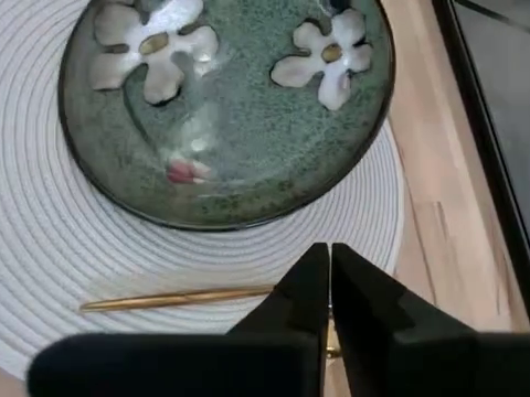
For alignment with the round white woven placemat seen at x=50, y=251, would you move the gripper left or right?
Left.
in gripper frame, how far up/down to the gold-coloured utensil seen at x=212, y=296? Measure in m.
Down: 0.089 m.
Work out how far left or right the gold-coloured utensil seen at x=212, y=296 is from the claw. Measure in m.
Left: 0.069 m.
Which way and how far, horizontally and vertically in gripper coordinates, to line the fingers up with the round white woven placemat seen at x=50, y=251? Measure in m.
Left: 0.153 m / down: 0.044 m.
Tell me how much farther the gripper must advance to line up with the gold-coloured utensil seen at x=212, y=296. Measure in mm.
107 mm.
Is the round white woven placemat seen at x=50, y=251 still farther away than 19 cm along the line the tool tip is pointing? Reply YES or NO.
NO.
